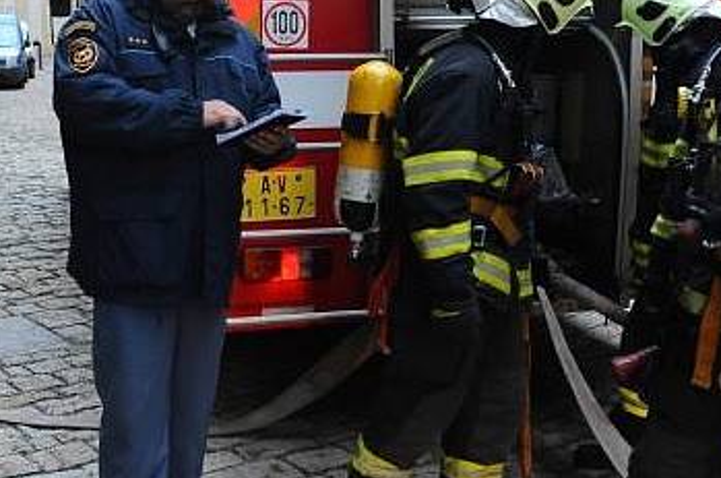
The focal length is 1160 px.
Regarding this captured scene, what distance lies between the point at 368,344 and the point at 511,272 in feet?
3.38

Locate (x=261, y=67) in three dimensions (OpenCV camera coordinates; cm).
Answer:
(-31, -54, 363)

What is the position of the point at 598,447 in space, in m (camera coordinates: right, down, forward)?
(0.92, 0.82, 4.70)

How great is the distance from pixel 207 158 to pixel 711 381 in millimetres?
1512

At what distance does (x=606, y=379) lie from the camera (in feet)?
19.4

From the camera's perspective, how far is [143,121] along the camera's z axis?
3.19m

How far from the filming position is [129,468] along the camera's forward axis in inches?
138

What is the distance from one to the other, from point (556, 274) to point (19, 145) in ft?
37.7

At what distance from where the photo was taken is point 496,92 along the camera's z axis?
11.6 feet

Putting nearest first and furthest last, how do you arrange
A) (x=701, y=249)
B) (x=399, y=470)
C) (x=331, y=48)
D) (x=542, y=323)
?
1. (x=701, y=249)
2. (x=399, y=470)
3. (x=331, y=48)
4. (x=542, y=323)

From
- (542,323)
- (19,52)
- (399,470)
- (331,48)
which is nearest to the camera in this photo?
(399,470)

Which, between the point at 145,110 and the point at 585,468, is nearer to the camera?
the point at 145,110

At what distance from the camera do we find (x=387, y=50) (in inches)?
178

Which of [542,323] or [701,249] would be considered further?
[542,323]

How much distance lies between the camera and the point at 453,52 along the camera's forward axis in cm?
357

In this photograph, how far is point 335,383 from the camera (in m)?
4.73

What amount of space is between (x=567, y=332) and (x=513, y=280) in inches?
116

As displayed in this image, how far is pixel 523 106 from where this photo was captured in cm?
364

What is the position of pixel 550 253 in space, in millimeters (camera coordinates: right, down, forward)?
(885, 67, 5609)

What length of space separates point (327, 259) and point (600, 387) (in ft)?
6.07

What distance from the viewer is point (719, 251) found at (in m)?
3.16

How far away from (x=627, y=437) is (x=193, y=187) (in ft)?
7.07
